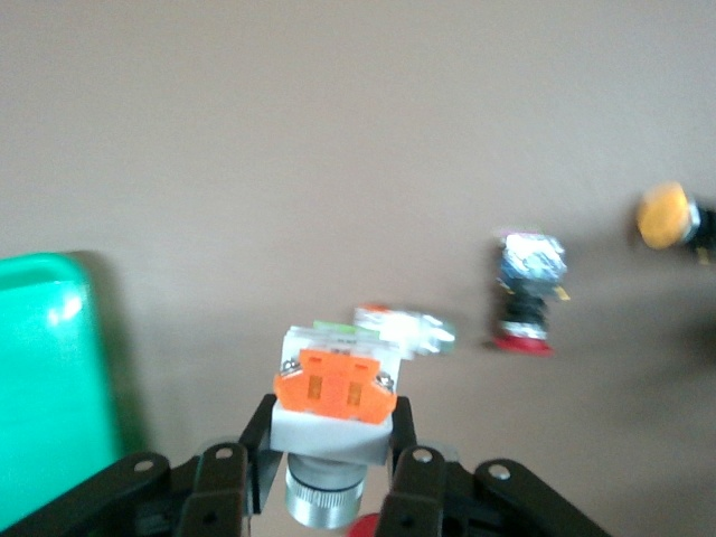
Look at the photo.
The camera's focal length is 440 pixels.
**Question:** Compute the depth of the orange-red block at x=336, y=392 in camera coordinates. [cm] Roughly is fine.
**Answer:** About 13 cm from the camera.

**Question:** How far does the camera sit from the surface at x=669, y=58 in cm? Roughly is fine.
**Answer:** Around 30 cm.

**Question:** What's the 3D distance the orange-red block at x=336, y=392 to the green tray at x=50, y=382 in cm? Roughly is fine.
**Answer:** Around 33 cm, point to point.

**Question:** From where this photo was taken, how far away is the green tray at x=50, y=382 in cm? Roughly is fine.
**Answer:** The green tray at x=50, y=382 sits about 34 cm away.

**Question:** the depth at the surface at x=124, y=79 in cm? Roughly is fine.
**Answer:** I'd say 33 cm.

**Question:** What distance is the surface at x=694, y=369 from the camera at in cm? Roughly is fine.
**Answer:** Estimated at 32 cm.

**Question:** How far off is the surface at x=188, y=482 from whoever took this picture in cm? Roughly is fine.
**Answer:** Its depth is about 11 cm.

**Question:** Is the surface at x=661, y=516 less than 20 cm away from where the picture was taken? Answer yes or no.
**Answer:** No.

